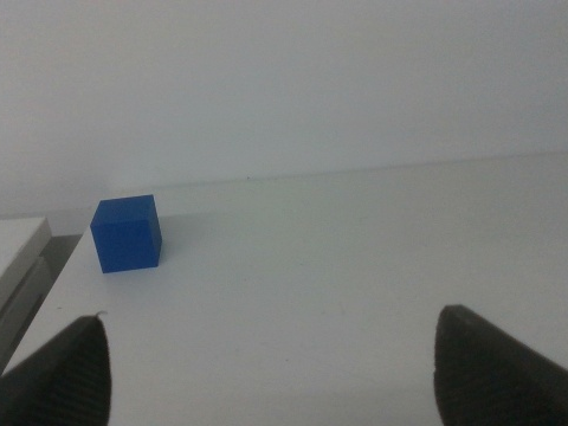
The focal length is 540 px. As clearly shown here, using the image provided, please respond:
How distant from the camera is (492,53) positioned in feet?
1.93

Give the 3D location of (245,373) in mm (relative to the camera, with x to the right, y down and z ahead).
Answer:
(-26, 108, 362)

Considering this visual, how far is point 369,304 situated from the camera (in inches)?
16.44

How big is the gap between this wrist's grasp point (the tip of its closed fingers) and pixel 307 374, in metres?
0.25

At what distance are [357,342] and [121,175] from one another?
1.232 feet

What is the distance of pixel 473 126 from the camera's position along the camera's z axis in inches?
24.67

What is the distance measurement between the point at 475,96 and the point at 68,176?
0.48 meters

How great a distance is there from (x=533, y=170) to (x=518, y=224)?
4.99 inches

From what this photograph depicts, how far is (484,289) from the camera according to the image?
1.391 feet

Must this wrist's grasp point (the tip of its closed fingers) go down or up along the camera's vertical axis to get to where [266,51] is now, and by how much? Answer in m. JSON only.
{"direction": "up", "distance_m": 0.204}

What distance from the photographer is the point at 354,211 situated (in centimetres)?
55.2

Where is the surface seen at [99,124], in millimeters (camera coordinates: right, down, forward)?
(-209, -100, 600)

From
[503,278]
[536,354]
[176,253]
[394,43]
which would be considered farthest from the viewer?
[394,43]

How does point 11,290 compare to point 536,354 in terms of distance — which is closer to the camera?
point 536,354

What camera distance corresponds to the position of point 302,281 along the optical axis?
450 millimetres

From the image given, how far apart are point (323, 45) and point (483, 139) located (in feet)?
0.71

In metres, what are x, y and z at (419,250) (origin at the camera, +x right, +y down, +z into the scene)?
(0.119, 0.033, 0.480)

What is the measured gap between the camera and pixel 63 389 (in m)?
0.09

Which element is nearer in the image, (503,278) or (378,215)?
(503,278)

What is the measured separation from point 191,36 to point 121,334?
32.1cm

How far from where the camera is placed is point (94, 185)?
2.082 ft

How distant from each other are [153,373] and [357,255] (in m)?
0.21

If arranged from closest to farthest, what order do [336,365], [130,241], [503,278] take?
[336,365] < [503,278] < [130,241]

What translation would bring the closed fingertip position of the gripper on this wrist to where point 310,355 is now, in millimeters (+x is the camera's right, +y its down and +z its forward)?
(21, 67, 253)

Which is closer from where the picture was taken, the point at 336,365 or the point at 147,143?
the point at 336,365

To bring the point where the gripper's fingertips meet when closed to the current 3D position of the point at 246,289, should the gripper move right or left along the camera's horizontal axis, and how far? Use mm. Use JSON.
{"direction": "left", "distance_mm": 28}

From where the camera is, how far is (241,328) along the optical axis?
15.82 inches
